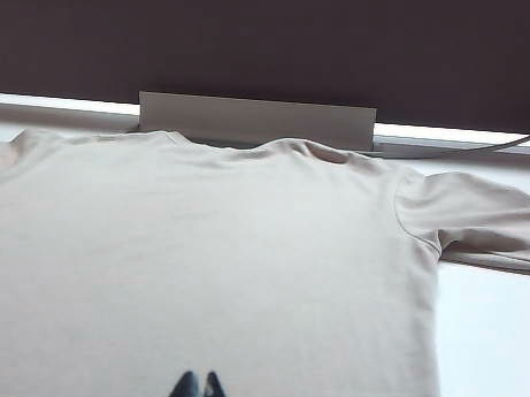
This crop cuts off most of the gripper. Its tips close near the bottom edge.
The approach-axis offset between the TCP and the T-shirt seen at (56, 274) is 277 millimetres.
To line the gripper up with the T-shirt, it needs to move 159 millimetres left.
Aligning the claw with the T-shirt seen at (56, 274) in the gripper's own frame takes 159 millimetres left and 222 millimetres down.
